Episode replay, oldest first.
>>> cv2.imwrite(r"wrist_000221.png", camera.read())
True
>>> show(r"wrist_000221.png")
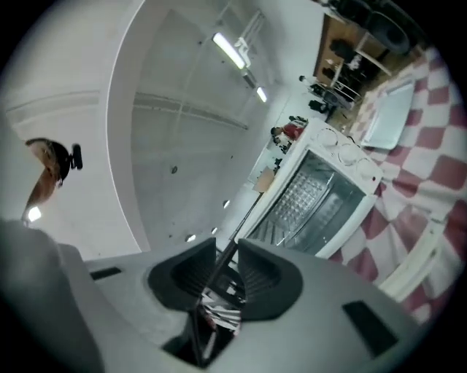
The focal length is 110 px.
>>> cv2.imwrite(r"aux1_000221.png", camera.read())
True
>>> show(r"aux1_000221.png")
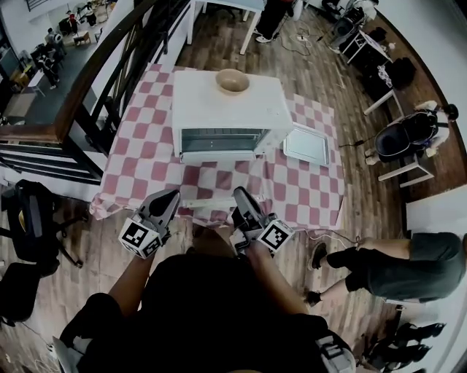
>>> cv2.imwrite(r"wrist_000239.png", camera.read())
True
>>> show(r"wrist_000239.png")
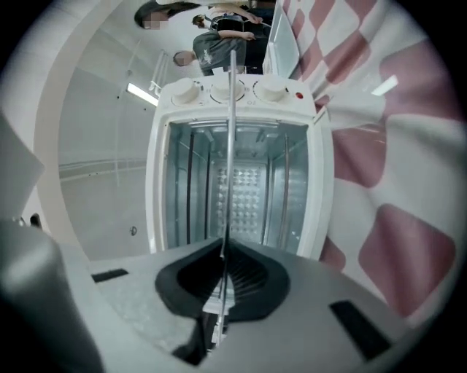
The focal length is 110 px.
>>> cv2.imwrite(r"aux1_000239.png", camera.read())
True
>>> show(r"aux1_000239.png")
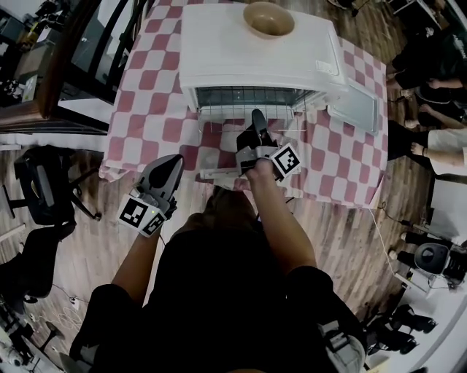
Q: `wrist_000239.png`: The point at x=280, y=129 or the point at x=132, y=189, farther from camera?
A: the point at x=132, y=189
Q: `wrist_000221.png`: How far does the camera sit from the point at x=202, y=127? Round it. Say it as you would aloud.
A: ten feet
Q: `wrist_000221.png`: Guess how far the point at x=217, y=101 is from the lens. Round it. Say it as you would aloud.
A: ten feet
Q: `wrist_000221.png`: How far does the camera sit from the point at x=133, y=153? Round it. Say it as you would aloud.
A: six feet
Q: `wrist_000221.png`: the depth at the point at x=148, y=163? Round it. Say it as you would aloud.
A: eight feet
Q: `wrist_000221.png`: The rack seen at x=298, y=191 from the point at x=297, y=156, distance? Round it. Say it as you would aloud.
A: one foot
